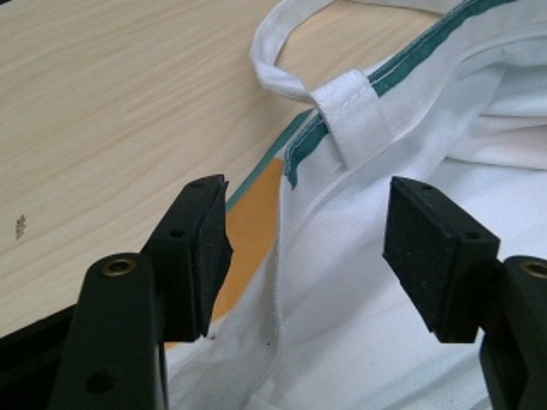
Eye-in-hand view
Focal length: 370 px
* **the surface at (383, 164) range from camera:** 161mm
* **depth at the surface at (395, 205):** 104mm
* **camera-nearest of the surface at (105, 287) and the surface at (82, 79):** the surface at (105, 287)
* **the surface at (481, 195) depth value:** 217mm
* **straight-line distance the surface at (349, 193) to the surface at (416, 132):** 42mm
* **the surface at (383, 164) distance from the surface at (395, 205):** 61mm
